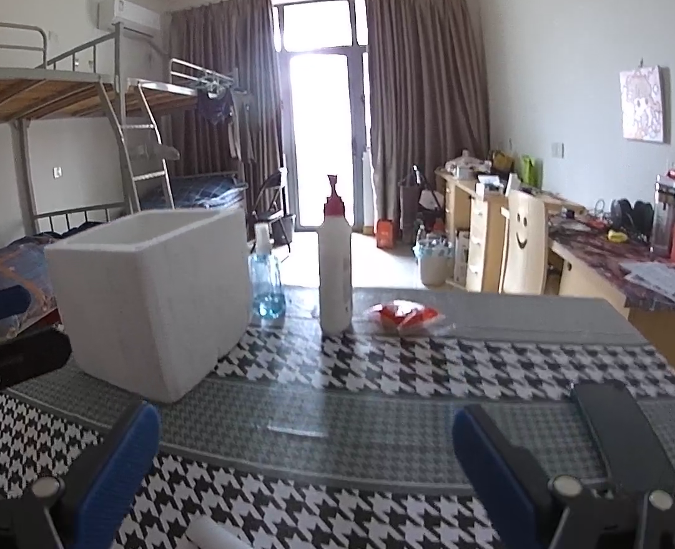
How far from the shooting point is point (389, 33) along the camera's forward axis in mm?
3299

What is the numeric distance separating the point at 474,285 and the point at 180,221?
6.340 ft

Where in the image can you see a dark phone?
(622,440)

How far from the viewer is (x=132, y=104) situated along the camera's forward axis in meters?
2.359

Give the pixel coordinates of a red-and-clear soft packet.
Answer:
(404, 315)

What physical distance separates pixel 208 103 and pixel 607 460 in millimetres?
3255

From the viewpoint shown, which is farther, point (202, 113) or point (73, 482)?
point (202, 113)

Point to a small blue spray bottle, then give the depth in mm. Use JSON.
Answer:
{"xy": [265, 281], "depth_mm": 520}

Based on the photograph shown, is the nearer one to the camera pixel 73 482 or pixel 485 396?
pixel 73 482

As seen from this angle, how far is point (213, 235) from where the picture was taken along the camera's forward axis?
1.260ft

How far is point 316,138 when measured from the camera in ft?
12.802

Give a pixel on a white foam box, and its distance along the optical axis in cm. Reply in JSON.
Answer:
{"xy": [155, 300], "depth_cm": 30.6}

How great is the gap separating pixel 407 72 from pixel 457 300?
354.5 cm

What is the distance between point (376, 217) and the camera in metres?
3.863

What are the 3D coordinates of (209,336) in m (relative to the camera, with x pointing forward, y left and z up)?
(0.392, 0.137, -0.066)

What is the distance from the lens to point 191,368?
364 millimetres

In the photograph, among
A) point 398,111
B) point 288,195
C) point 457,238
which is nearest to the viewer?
point 457,238

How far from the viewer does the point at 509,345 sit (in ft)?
1.464

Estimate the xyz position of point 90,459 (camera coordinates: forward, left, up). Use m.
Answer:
(0.070, 0.059, -0.044)

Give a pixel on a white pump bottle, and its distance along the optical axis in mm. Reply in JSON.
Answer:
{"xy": [336, 275], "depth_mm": 456}

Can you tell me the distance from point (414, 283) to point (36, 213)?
2821mm

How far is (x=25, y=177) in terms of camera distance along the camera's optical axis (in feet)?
6.481
